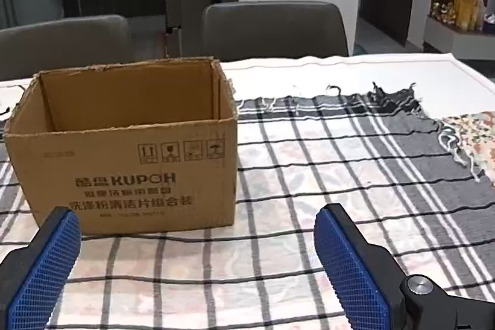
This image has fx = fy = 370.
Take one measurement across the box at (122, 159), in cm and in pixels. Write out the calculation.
True size ≈ 20.6 cm
Opposite edges: (116, 65), (127, 233)
Apparent size = √((127 − 116)² + (233 − 65)²) = 168 px
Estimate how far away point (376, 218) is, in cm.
40.9
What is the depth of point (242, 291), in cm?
34.3
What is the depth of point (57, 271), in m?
0.09
